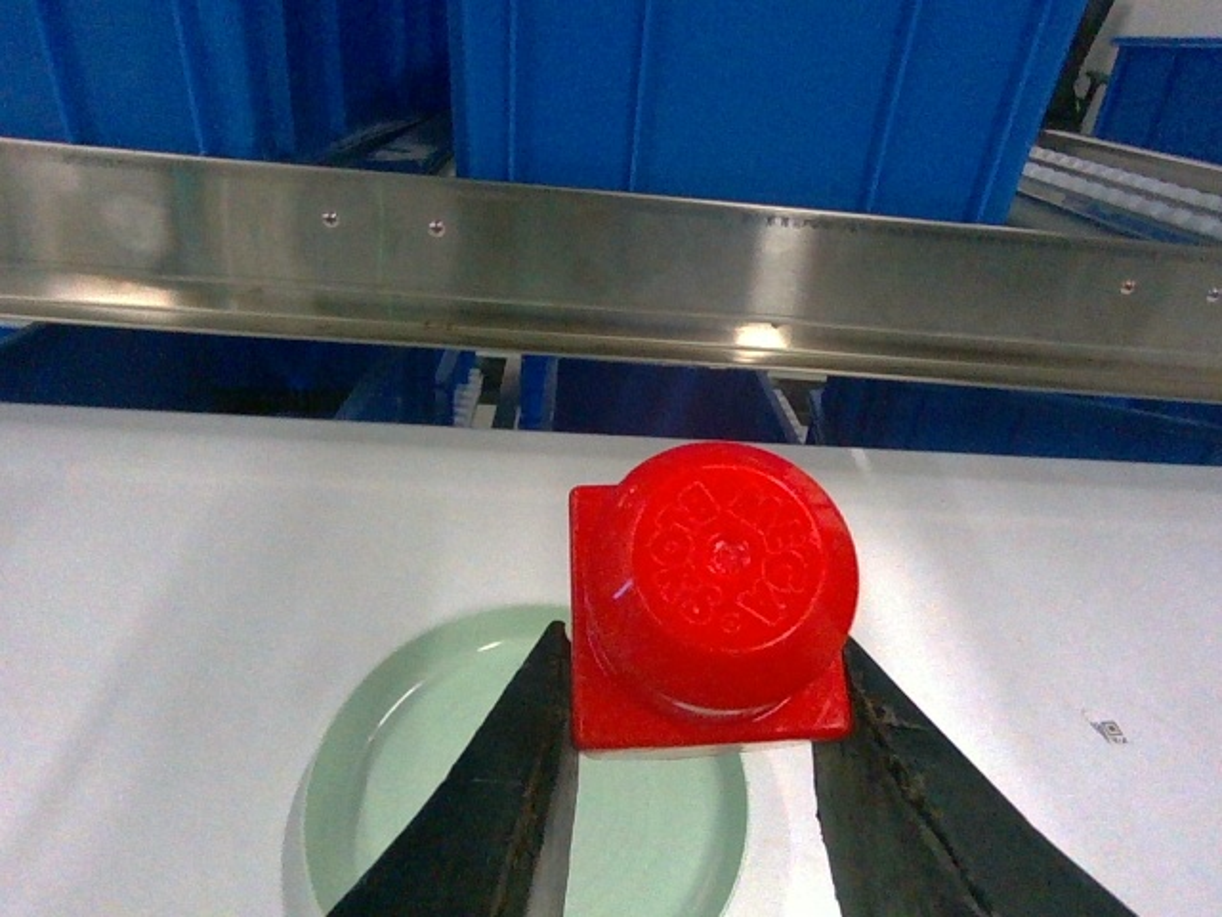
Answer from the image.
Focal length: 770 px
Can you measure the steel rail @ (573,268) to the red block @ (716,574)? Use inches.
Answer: 14.6 inches.
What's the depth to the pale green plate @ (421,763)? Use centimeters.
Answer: 33.0 centimeters.
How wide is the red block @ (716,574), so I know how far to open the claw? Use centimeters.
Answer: 3.2 centimeters.
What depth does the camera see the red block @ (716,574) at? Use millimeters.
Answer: 74 millimeters.
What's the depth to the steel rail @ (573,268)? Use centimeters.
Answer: 42.4 centimeters.
